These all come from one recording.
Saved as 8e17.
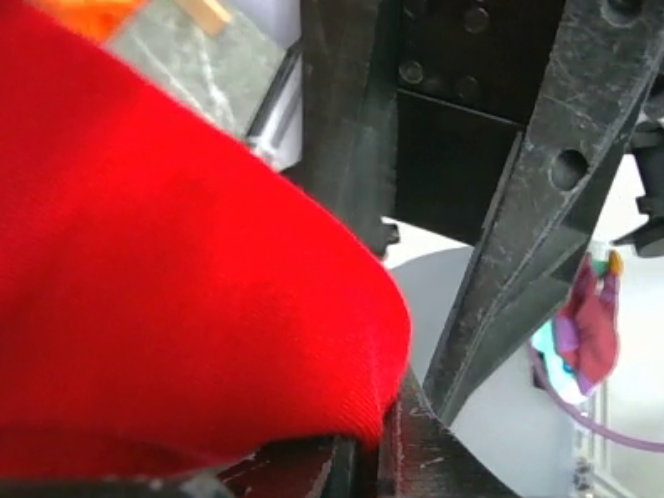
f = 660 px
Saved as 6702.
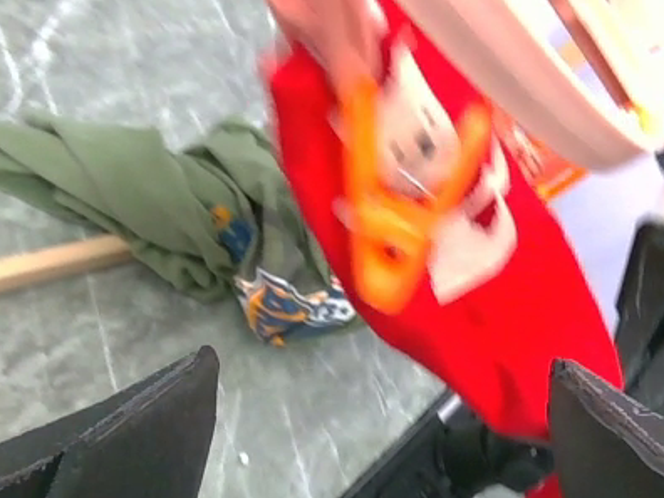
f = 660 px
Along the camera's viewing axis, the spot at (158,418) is 12 cm out.
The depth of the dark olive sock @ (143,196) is 45 cm.
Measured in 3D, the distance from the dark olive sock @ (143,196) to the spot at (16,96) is 16 cm.
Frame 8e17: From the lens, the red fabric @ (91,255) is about 11 cm away.
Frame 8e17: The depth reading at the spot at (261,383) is 10 cm.
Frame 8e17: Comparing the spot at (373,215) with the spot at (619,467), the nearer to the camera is the spot at (373,215).
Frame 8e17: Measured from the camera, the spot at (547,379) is 74 cm away.
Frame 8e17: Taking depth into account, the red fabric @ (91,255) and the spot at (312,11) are 7 cm apart.
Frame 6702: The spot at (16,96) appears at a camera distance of 53 cm.
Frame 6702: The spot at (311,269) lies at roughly 48 cm from the camera.
